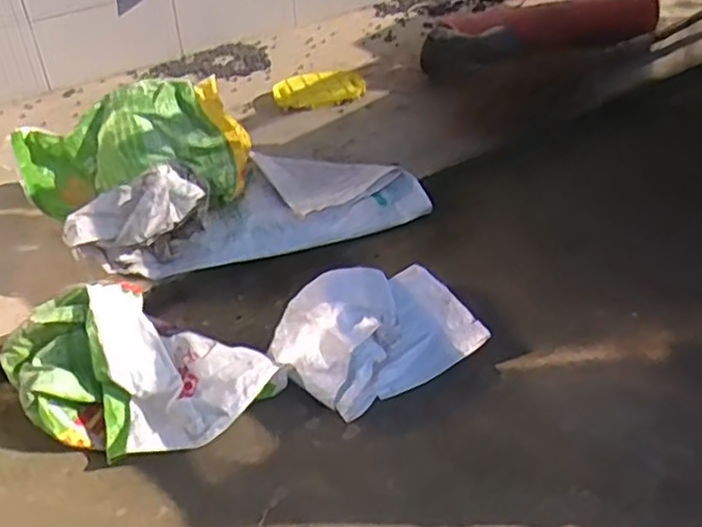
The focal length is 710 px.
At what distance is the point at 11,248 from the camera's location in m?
2.18

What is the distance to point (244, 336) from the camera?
1.89m

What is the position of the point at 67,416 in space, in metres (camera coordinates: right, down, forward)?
(-0.646, 0.349, 1.601)

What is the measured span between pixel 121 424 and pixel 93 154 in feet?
2.84

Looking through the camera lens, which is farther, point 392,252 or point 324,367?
point 392,252

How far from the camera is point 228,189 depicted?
216.2 centimetres

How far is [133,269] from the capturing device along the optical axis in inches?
77.77

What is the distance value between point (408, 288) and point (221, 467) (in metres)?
0.68

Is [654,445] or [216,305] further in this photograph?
[216,305]

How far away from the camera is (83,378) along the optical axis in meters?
1.65

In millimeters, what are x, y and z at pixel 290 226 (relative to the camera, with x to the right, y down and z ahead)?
(-184, -113, 2162)

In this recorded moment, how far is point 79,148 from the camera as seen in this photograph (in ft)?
6.81

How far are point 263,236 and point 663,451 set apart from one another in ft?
4.01

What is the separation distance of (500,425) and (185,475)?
0.72m

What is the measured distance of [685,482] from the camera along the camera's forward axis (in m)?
1.63

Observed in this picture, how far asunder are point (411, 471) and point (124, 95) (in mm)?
1323

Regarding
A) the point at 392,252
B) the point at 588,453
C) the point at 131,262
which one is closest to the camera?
the point at 588,453

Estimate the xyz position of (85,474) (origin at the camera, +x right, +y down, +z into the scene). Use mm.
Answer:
(-596, 474, 1576)

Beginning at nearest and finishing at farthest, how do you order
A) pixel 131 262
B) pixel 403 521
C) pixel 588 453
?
pixel 403 521 < pixel 588 453 < pixel 131 262

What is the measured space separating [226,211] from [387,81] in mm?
962

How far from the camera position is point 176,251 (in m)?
2.01

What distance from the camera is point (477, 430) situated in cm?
160.4

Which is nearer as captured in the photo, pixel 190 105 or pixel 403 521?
pixel 403 521
